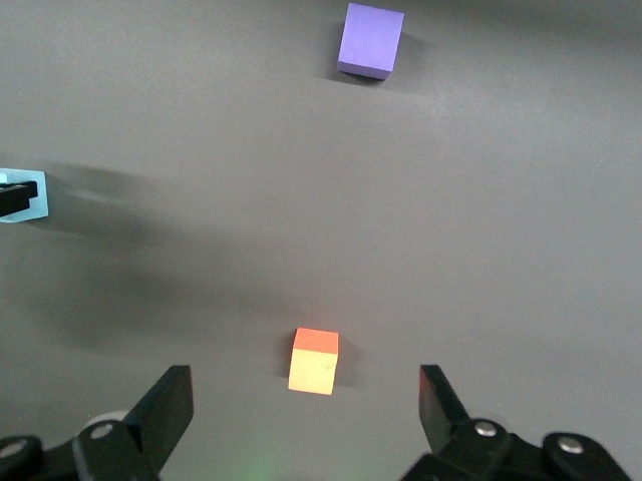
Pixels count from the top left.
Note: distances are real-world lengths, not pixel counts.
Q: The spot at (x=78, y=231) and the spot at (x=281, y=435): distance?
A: 431 mm
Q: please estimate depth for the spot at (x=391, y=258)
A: 537 mm
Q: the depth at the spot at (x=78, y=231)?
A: 543 mm
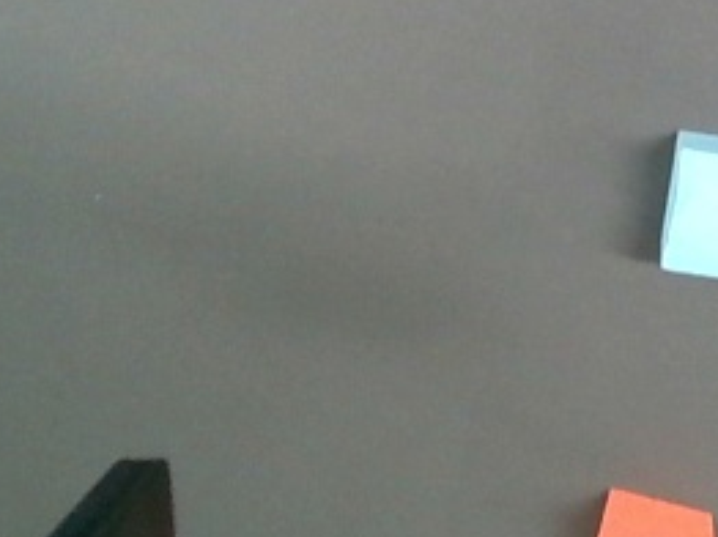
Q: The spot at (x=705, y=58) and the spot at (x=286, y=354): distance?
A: 296 mm
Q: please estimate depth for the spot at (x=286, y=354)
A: 649 mm
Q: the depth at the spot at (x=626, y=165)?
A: 564 mm
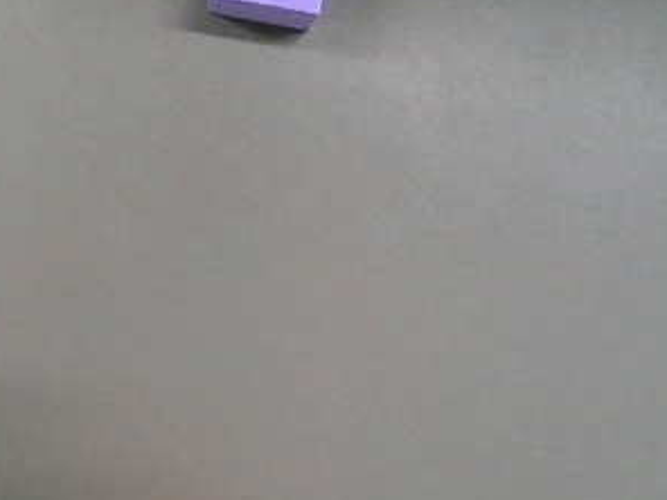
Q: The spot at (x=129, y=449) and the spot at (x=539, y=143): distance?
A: 321 mm
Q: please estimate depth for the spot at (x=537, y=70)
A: 561 mm
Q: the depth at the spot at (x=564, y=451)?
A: 586 mm
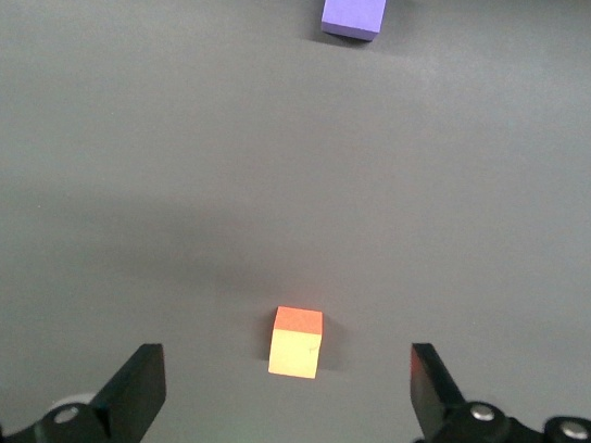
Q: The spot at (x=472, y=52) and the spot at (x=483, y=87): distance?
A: 43 mm
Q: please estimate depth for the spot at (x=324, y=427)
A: 621 mm
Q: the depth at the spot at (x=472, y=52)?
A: 478 mm
